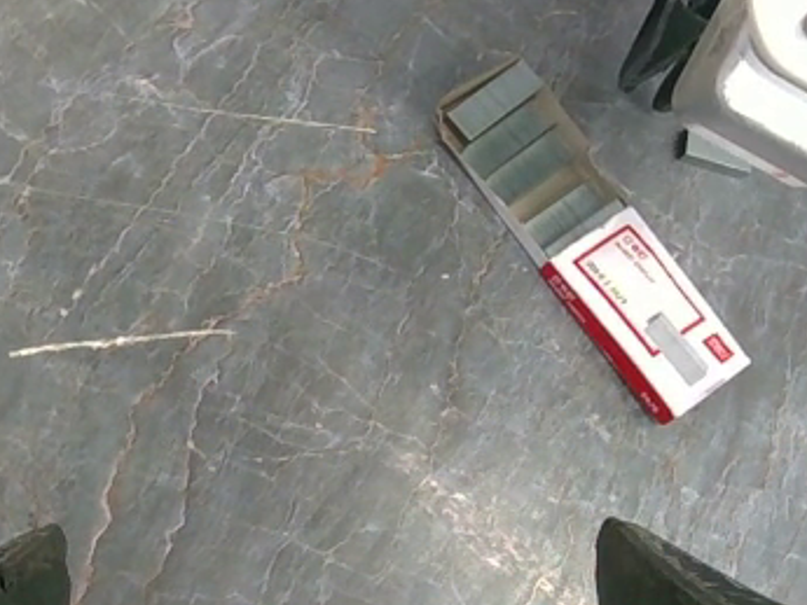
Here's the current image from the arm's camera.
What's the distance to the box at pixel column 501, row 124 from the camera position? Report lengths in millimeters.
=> 326 mm
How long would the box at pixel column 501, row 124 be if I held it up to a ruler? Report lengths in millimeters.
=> 136 mm
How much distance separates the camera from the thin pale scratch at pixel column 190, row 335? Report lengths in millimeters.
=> 296 mm
